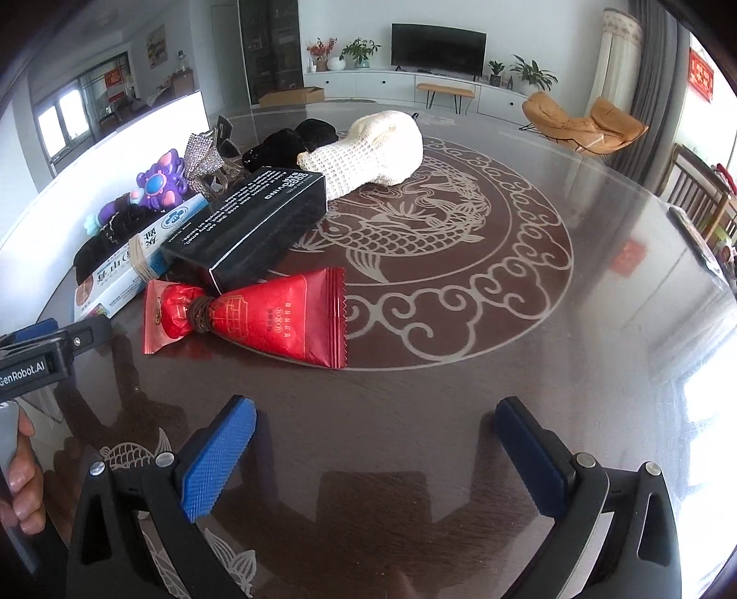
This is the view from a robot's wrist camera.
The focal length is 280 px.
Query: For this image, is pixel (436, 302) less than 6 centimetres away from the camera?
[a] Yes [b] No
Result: [b]
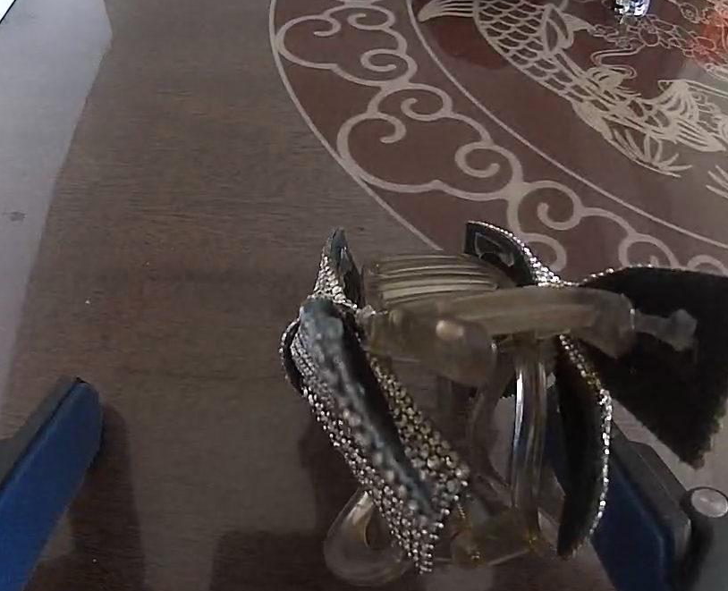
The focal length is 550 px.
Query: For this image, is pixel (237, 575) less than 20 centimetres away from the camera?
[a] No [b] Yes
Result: [b]
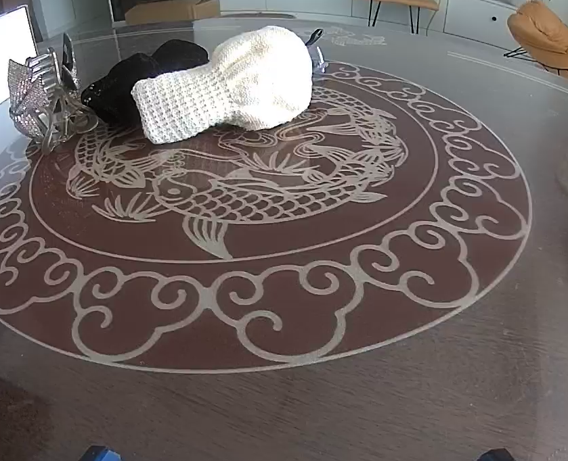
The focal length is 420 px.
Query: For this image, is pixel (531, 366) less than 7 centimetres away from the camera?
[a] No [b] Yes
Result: [a]
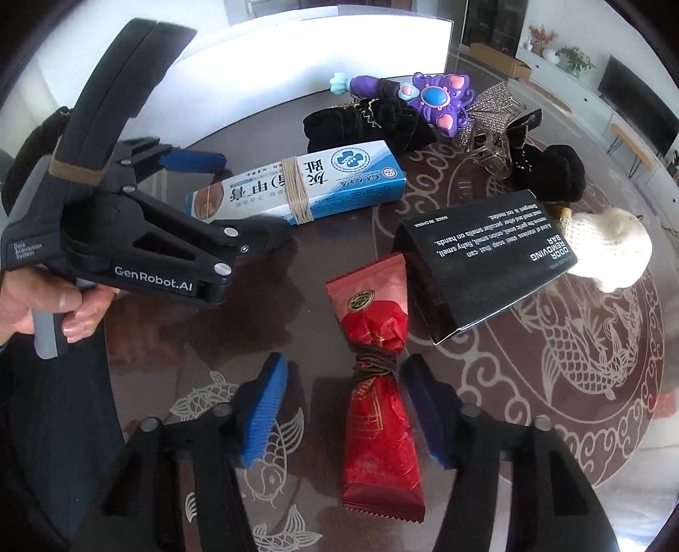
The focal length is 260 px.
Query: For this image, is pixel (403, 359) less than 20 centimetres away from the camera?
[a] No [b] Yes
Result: [b]
